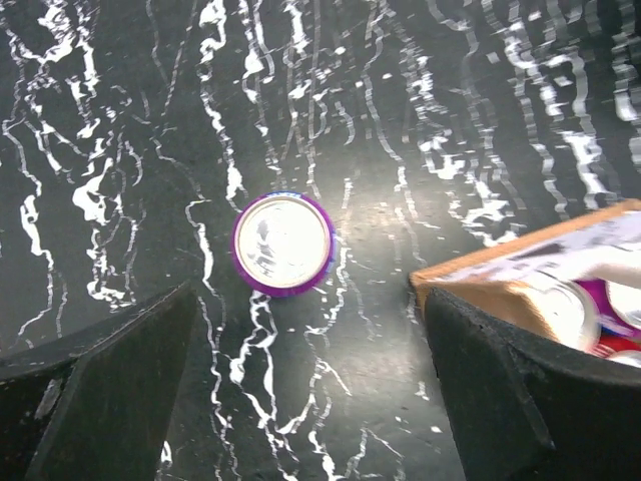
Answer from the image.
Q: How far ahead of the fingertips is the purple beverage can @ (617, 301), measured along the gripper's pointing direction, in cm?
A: ~4.2 cm
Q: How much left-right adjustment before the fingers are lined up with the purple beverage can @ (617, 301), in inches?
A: 7.2 in to the right
